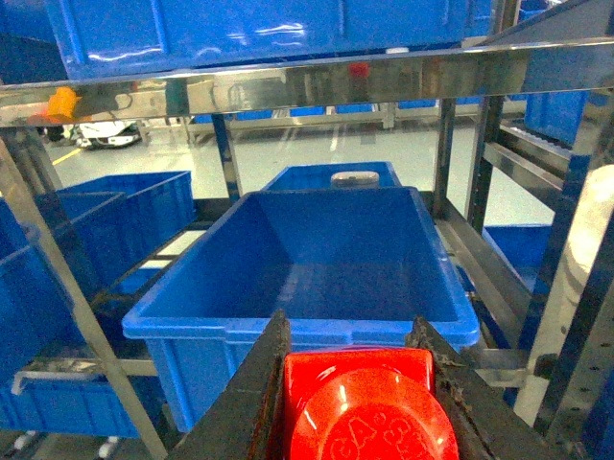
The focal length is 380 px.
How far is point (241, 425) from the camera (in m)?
0.06
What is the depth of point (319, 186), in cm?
117.9
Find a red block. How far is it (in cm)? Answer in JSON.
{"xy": [360, 407], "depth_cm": 6.6}
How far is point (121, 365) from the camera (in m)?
0.61
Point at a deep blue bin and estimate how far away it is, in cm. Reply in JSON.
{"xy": [317, 259], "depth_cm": 84.0}
